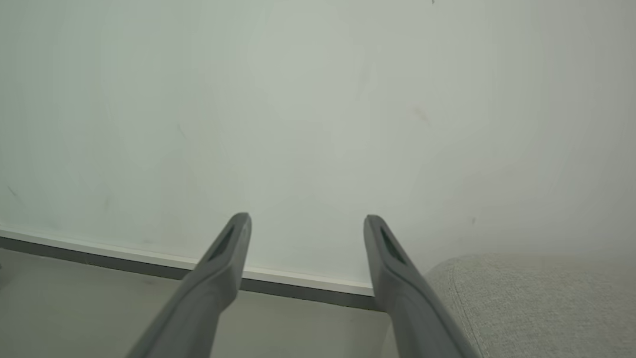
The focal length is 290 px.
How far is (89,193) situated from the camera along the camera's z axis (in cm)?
62.0

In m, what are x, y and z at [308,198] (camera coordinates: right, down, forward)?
(-0.020, 0.039, 0.562)

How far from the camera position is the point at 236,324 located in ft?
1.898

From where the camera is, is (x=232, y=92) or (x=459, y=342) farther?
(x=232, y=92)

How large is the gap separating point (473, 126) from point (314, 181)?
0.929ft

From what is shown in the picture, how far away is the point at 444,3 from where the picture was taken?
420 mm

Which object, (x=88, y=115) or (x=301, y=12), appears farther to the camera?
(x=88, y=115)

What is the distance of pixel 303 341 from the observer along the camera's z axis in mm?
554

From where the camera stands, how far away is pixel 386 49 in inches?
17.75

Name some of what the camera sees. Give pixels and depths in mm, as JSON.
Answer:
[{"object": "pale wall", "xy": [312, 86], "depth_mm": 484}]

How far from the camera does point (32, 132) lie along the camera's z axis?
58.0 cm

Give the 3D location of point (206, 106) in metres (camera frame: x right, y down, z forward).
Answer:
(-0.199, -0.129, 0.516)

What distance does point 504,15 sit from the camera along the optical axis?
0.416 m

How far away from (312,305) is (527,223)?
468mm

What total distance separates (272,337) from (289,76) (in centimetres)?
49.7

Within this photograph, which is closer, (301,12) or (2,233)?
(301,12)

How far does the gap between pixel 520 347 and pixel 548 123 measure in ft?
1.306

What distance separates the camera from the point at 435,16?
0.427 meters
